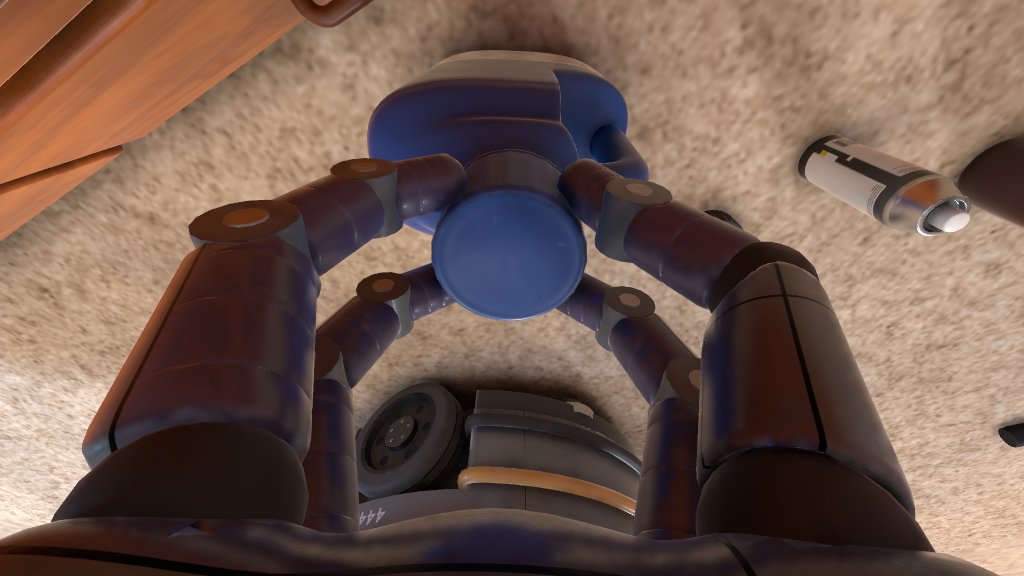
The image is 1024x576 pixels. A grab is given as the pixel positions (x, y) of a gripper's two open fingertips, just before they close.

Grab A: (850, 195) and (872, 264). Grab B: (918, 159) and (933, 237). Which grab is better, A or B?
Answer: B

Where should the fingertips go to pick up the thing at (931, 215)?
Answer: [[879, 237], [959, 164]]

